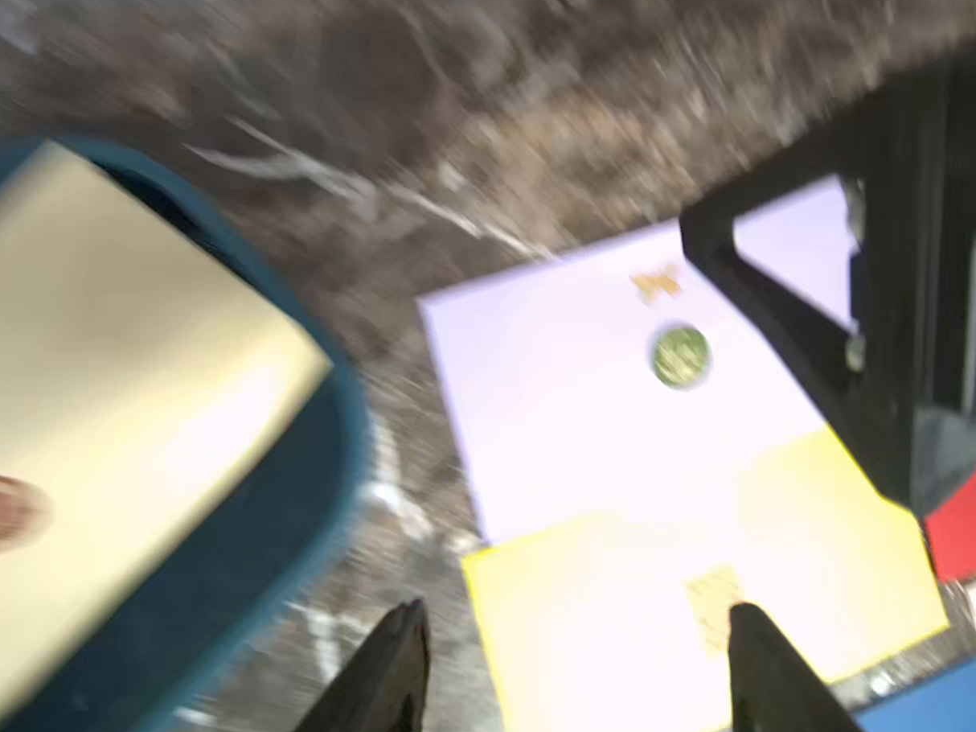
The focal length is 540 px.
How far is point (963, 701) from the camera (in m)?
0.27
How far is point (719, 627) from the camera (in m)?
0.26
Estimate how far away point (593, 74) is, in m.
0.27
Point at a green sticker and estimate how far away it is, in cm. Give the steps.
Location: (682, 353)
Endpoints: (681, 326), (681, 388)
Span in pixels = 388 - 326 = 62 px
Real span ≈ 2.9 cm
Depth = focal length · real span / span in pixels = 540 · 2.9 / 62 = 25.3 cm
